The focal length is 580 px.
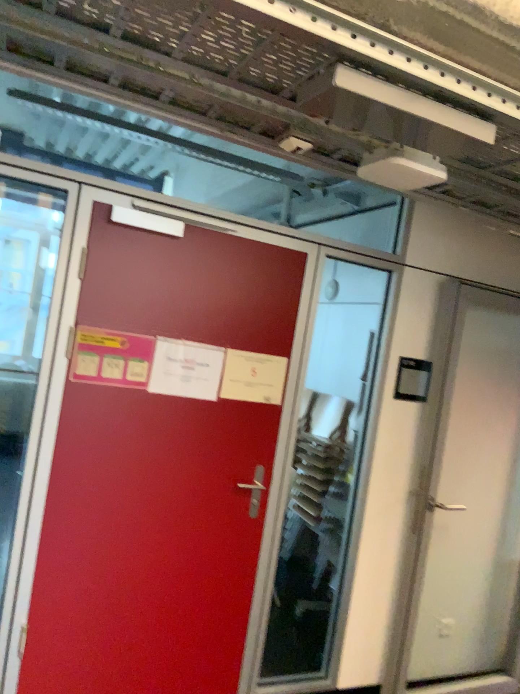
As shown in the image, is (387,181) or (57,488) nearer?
(387,181)

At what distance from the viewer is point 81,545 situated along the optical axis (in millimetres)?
2227

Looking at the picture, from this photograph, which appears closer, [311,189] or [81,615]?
[81,615]

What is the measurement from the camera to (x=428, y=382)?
2791 millimetres

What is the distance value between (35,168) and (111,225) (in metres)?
0.33

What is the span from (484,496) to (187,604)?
1.65 meters

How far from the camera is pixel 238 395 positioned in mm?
2467

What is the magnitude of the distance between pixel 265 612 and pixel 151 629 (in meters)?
0.51

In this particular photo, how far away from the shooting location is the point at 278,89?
57.6 inches

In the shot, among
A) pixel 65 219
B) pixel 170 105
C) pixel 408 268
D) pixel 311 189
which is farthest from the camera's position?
pixel 311 189

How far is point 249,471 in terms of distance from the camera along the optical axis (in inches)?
98.9

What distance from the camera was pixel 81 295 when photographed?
86.0 inches

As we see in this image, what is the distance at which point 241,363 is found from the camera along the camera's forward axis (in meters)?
2.46

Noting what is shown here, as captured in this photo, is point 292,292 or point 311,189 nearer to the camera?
point 292,292

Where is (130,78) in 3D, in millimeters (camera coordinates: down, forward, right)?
(-704, 1562, -348)

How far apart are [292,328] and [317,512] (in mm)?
2314

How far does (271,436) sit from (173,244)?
929 mm

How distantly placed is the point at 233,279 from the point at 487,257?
1.39 metres

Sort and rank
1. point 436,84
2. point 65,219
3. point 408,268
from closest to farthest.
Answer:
point 436,84, point 65,219, point 408,268

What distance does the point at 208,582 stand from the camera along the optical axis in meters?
2.46

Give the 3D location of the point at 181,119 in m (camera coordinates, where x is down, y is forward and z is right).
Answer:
(-0.68, 1.79, -0.24)

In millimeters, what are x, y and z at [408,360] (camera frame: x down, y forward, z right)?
(102, 2803, 726)

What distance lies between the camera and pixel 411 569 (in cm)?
275
